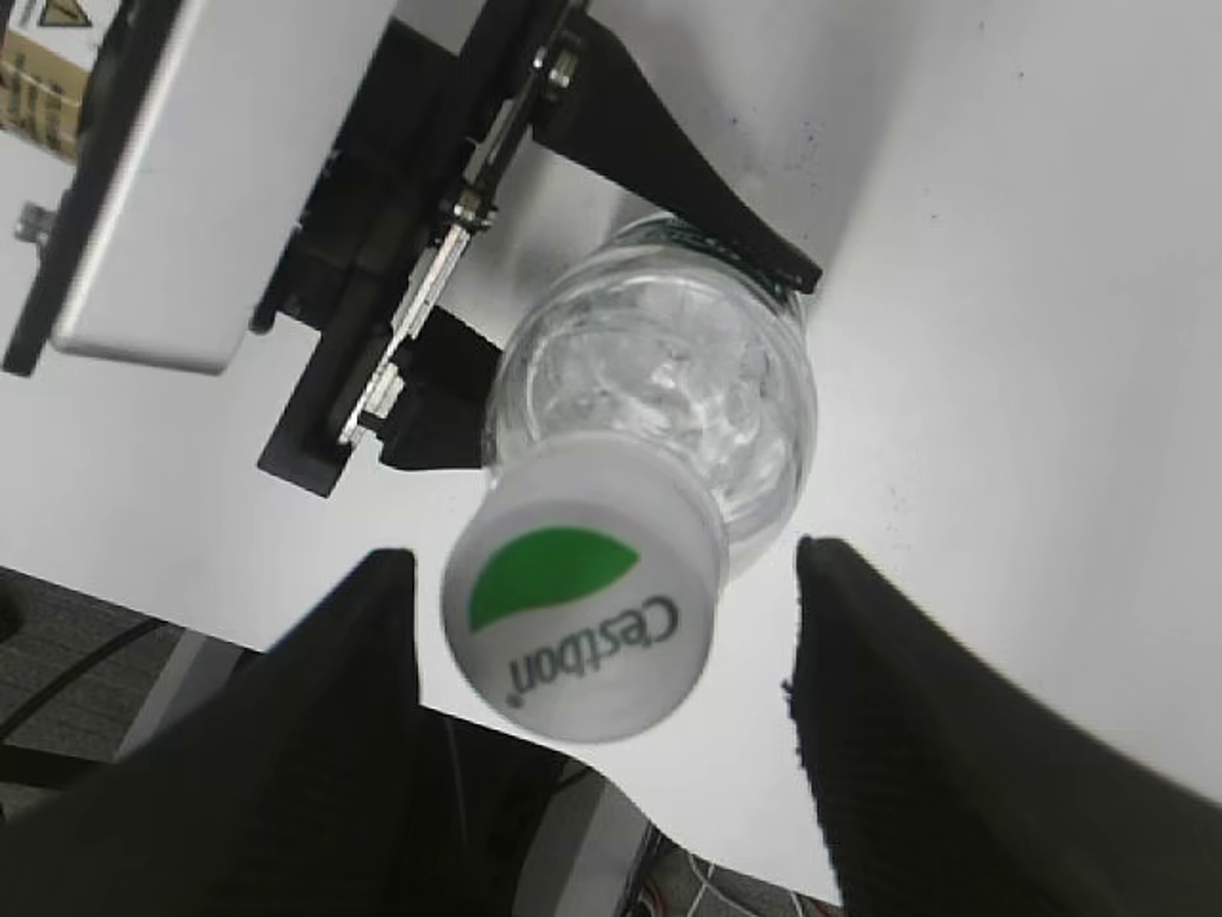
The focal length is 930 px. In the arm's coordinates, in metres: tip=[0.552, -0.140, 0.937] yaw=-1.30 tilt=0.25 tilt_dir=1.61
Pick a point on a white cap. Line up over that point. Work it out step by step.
White cap: pixel (583, 583)
Spot straight below the gripper: (606, 619)
Error right in the picture ≈ 0.002 m
Error up in the picture ≈ 0.017 m
Picture right, in the arm's axes = (cos(yaw), sin(yaw)) = (cos(-1.30), sin(-1.30)) = (0.267, -0.964)
Picture up, in the arm's axes = (-sin(yaw), cos(yaw)) = (0.964, 0.267)
Move = error right × picture right + error up × picture up = 0.002 × (0.267, -0.964) + 0.017 × (0.964, 0.267) = (0.017, 0.003) m
Goal = tip + move = (0.552, -0.140) + (0.017, 0.003) = (0.569, -0.137) m
Distance to move = √(0.017² + 0.003²) = 0.017 m
Lined up before the move (within 0.02 m)? 0.017 < 0.02, so yes
